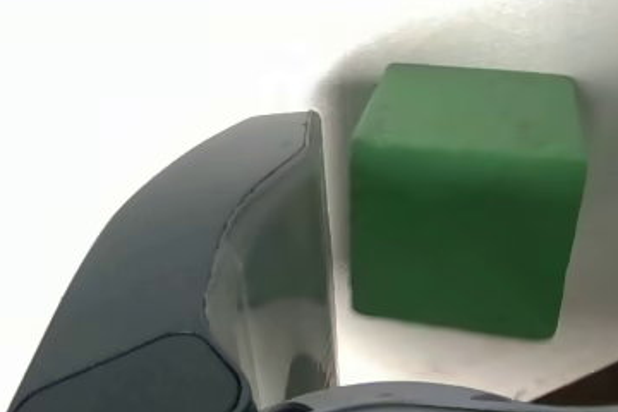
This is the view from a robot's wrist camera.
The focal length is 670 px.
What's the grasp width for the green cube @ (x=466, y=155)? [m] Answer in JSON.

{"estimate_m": 0.038}

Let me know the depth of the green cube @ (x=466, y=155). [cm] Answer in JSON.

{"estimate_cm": 11.2}

